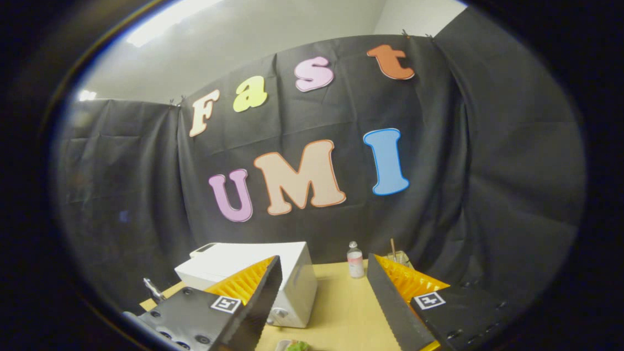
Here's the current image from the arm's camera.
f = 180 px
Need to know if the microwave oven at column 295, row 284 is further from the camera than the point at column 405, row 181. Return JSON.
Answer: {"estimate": false}
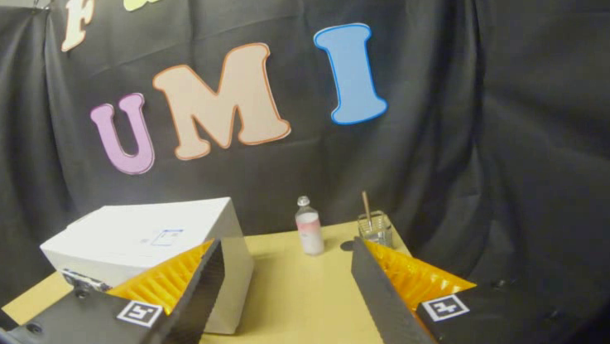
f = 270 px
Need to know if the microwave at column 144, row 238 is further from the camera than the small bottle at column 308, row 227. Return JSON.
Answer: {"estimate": false}
